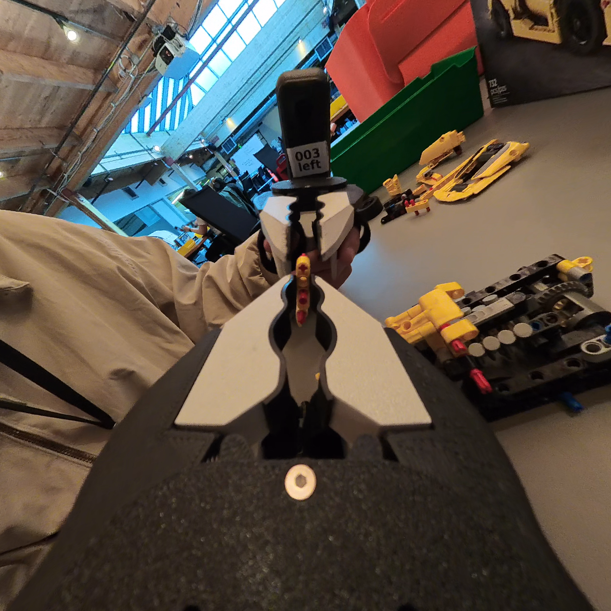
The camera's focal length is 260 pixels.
- Am I right that the dark printed box seen at (x=542, y=65) is closer to the camera than the like label seen at (x=308, y=160), or not? Answer in JSON.
- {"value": false}
- How far away from the viewer does the spot at pixel (x=132, y=374) sit in centimeters? Answer in JSON.
- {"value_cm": 32.4}
- Find the depth of the spot at pixel (x=281, y=165). I need it in centimeters. Answer in JSON.
- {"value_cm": 306.3}
- Is the spot at pixel (x=247, y=360) set back farther from the camera than the spot at pixel (x=435, y=164)? Answer in JSON.
- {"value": false}
- Could you tell me how far apart the like label seen at (x=308, y=160) and the dark printed box seen at (x=542, y=65) really are in centimeters? Answer in JSON.
- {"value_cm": 36.8}
